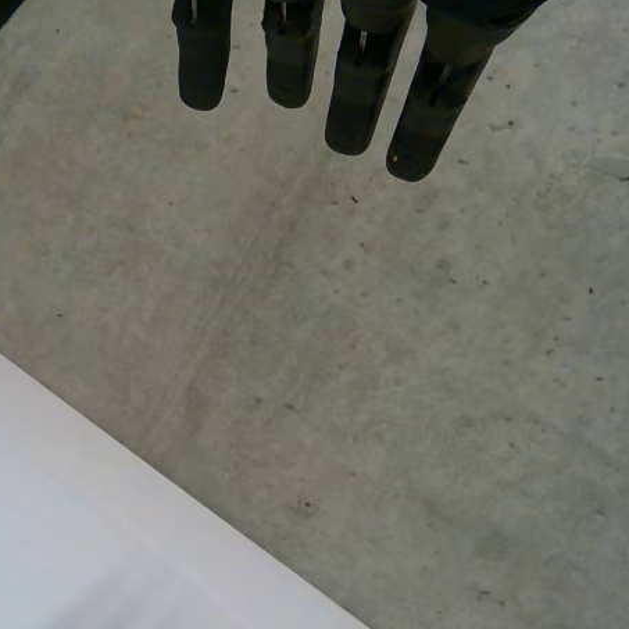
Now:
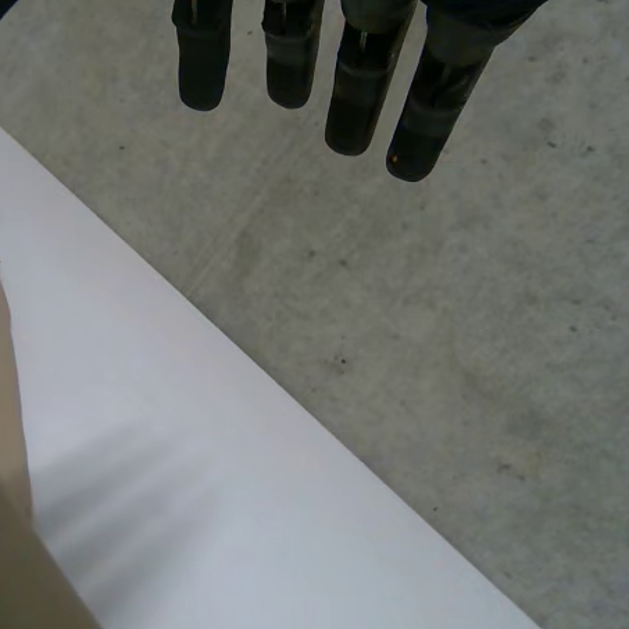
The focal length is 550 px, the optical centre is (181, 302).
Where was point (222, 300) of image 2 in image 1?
[178, 456]
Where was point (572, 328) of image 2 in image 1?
[511, 444]
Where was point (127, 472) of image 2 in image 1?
out of view
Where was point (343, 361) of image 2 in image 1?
[307, 505]
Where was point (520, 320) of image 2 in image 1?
[463, 442]
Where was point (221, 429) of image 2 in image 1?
[201, 612]
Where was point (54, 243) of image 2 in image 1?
[3, 428]
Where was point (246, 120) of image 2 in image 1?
[178, 280]
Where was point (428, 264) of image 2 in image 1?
[369, 399]
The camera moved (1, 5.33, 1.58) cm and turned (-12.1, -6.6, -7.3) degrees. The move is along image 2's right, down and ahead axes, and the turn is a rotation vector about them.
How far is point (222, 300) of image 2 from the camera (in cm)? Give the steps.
In image 1: (178, 456)
Lens distortion: small
Without the rotation = (178, 456) rotated by (12.1, 6.6, 7.3) degrees = (229, 339)
Parallax in y = 339 - 300 = 39 px
Pixels from centre = 339 - 302 = 37 px
Depth = (focal length * move down - pixels from centre * move ahead) / parallax = (550 * 5.33 - 37 * 1.58) / 39 = (2931.5 - 58.46) / 39 = 2873.04 / 39 = 73.7 cm
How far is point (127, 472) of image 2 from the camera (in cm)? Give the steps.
In image 1: out of view, so can't triangulate
Depth by eye: about 38.3 cm
